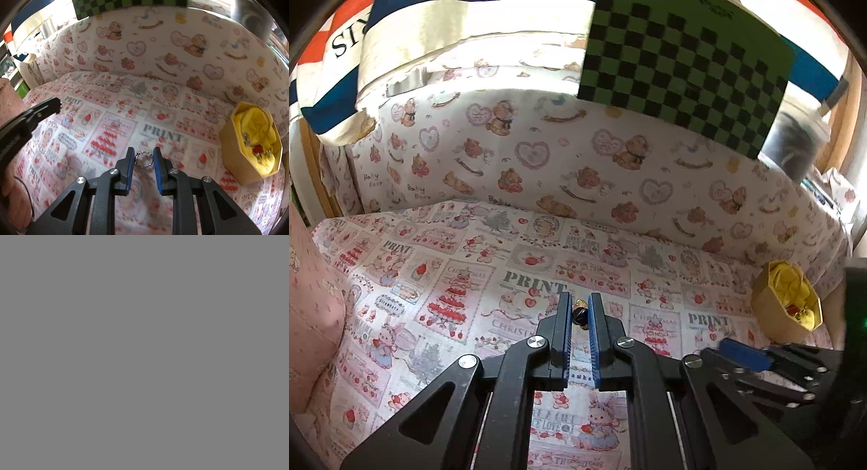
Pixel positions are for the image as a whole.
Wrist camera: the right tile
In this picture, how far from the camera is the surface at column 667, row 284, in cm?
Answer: 21.2 centimeters, roughly.
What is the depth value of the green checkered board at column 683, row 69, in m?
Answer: Looks like 0.113 meters.
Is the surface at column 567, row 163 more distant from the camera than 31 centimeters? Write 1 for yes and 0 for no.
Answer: 0
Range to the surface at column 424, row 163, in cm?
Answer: About 22.0 centimeters.
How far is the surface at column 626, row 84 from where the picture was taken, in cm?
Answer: Looks like 13.3 centimeters.
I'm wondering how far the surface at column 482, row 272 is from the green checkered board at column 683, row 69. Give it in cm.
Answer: About 23.4 centimeters, straight-line.
